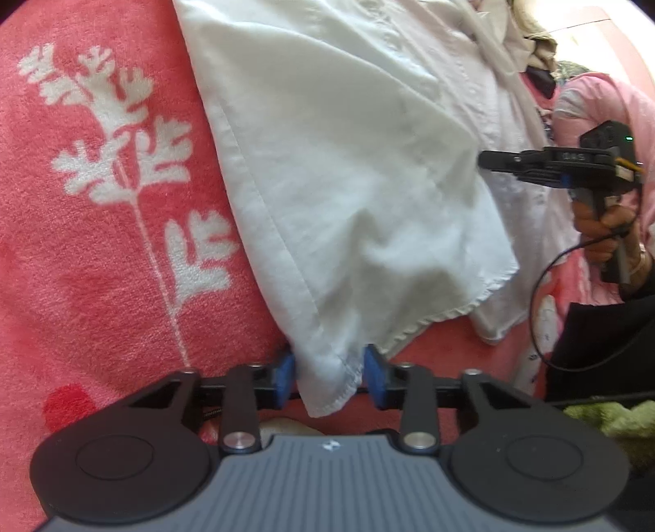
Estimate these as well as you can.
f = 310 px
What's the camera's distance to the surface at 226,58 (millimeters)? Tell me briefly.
I'd say 130mm.
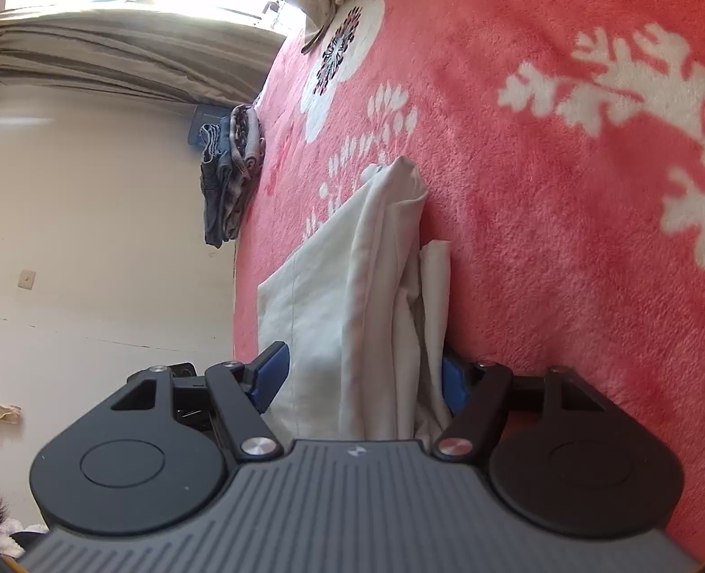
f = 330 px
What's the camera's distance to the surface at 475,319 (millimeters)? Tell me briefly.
I'd say 127mm.
